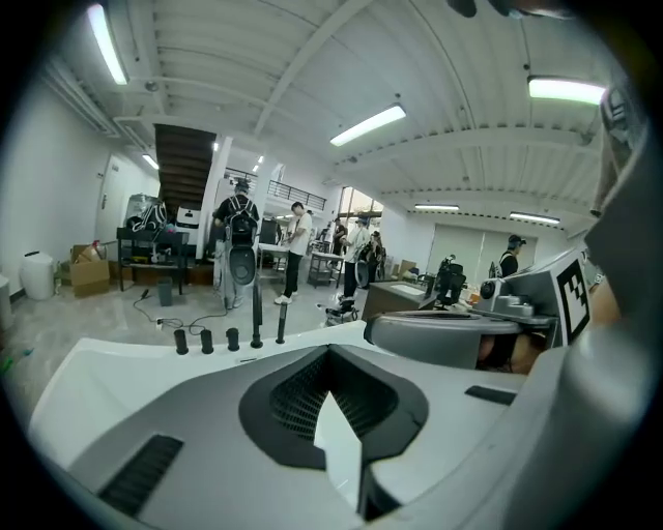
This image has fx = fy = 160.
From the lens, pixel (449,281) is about 9.0 feet away.
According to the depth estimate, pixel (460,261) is 13.8 feet from the camera.
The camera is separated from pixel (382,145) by 7.3 feet.
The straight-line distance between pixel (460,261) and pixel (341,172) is 15.0 feet.
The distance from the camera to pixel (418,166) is 8.4 feet.
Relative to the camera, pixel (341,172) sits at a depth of 11.3 feet.
